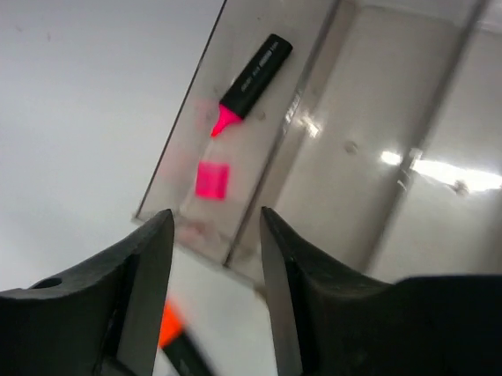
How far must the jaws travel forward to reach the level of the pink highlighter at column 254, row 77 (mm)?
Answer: Roughly 163 millimeters.
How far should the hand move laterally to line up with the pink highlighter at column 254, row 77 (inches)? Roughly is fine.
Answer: 1 inch right to line up with the pink highlighter at column 254, row 77.
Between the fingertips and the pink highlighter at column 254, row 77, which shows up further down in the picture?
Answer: The fingertips are further down in the picture.
